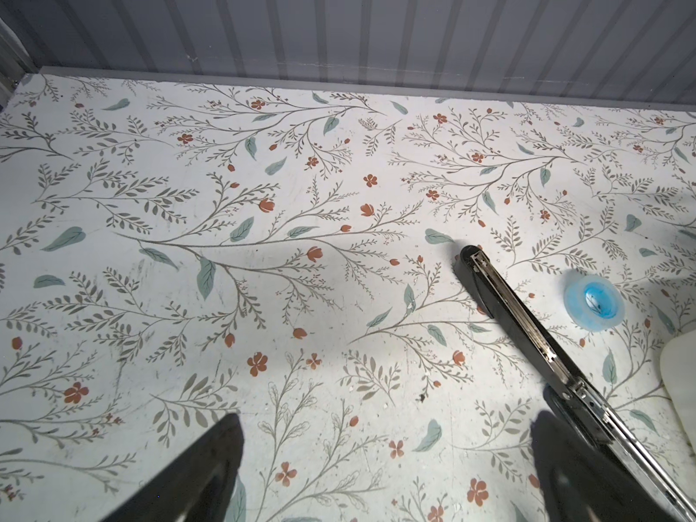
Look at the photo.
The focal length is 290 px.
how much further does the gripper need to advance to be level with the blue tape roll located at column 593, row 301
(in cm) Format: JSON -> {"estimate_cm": 19.1}
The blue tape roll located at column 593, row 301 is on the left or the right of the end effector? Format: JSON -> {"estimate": "right"}
